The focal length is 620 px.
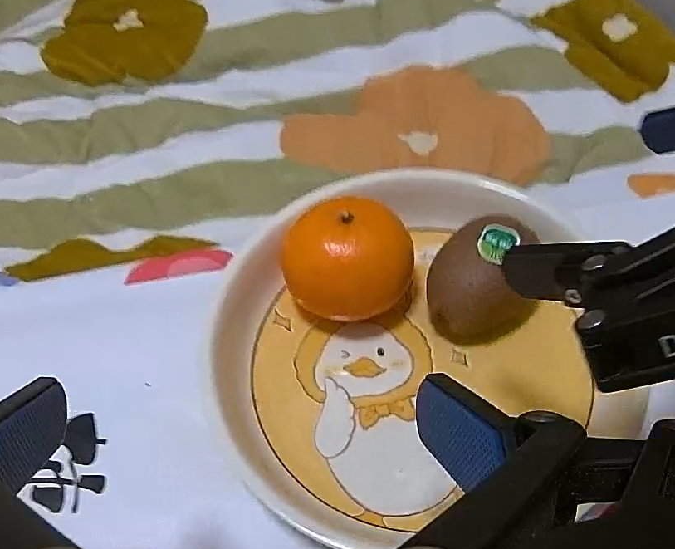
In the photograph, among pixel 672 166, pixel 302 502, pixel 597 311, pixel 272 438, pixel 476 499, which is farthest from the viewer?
pixel 672 166

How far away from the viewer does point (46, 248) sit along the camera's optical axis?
1.976ft

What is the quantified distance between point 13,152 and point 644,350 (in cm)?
72.7

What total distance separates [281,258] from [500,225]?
103 millimetres

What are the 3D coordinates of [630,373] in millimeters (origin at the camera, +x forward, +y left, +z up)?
(131, -68, -23)

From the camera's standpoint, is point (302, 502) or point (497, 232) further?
point (497, 232)

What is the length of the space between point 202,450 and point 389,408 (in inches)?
3.37

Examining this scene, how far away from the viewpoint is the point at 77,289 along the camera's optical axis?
32.9 centimetres

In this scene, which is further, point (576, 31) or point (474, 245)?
point (576, 31)

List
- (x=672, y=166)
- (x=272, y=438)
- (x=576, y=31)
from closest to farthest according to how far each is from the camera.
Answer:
(x=272, y=438) < (x=672, y=166) < (x=576, y=31)

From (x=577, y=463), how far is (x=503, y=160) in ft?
1.840

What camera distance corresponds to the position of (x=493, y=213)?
12.41 inches

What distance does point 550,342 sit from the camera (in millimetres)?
285

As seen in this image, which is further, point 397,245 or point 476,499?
point 397,245

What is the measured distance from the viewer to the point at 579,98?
66.5 cm

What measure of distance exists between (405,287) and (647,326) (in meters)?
0.168

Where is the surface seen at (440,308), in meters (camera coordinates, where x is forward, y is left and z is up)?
(0.280, -0.047, -0.016)

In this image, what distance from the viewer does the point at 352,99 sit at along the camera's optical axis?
68.8 cm

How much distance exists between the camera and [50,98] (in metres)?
0.731

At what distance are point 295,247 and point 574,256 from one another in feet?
0.453

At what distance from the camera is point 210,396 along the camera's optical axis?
243mm

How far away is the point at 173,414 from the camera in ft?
0.906

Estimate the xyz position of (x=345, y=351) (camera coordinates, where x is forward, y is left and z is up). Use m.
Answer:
(0.288, -0.004, -0.036)
